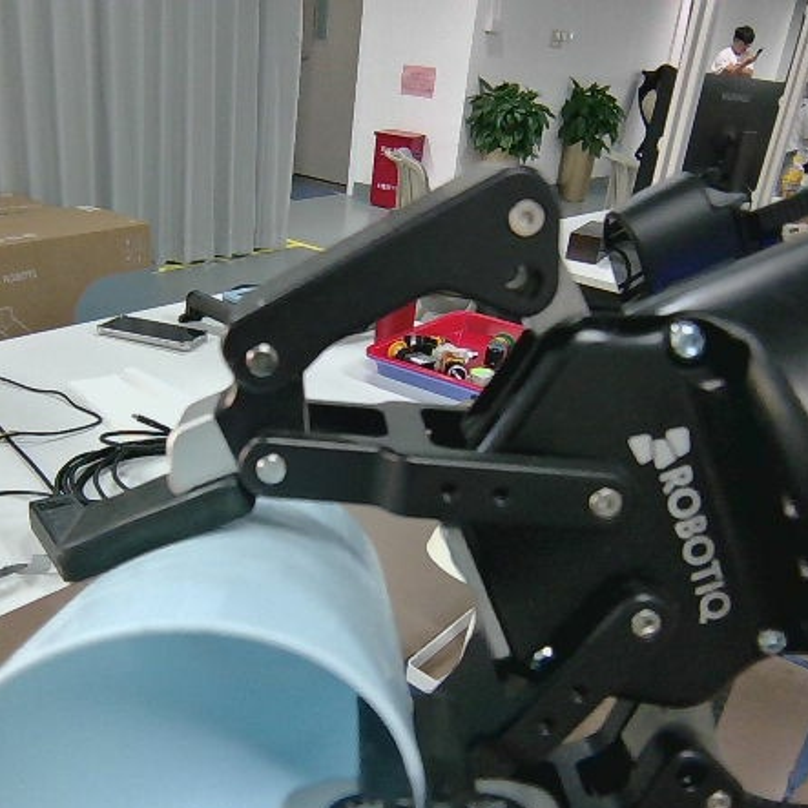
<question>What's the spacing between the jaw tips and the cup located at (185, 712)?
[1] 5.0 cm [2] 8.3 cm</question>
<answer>1</answer>
